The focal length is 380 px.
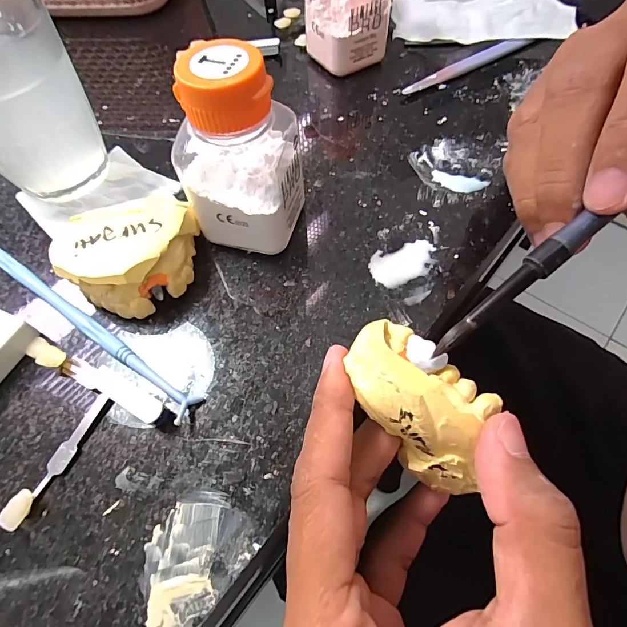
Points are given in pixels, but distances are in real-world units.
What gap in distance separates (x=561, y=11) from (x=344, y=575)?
34.7 centimetres

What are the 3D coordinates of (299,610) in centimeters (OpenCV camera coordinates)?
(-0.3, 7.1, 9.0)

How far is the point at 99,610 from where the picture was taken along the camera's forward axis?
110mm

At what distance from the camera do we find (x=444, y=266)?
168 mm

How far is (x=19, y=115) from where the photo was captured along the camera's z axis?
0.158 metres

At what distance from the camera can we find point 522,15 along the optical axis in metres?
0.256

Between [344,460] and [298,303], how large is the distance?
0.238ft

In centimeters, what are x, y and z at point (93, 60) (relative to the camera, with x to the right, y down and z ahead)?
(-17.9, -20.6, 31.4)

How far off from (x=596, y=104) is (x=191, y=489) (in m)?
0.170

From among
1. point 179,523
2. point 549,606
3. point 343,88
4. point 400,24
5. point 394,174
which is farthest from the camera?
point 400,24

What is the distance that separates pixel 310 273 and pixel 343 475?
3.53 inches

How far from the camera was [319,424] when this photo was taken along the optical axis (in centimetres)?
11.2

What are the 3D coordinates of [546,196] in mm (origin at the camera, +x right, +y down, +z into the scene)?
(74, -37, 121)

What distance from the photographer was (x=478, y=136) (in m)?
0.210

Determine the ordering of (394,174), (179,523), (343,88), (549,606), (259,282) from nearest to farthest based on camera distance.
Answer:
1. (549,606)
2. (179,523)
3. (259,282)
4. (394,174)
5. (343,88)

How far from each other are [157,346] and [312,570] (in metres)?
0.100

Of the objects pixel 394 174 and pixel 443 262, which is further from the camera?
pixel 394 174

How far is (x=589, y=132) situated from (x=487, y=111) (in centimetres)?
12.8

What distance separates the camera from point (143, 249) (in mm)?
147

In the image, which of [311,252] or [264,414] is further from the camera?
[311,252]

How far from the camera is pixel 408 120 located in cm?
21.9

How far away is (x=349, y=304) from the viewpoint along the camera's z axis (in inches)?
6.30
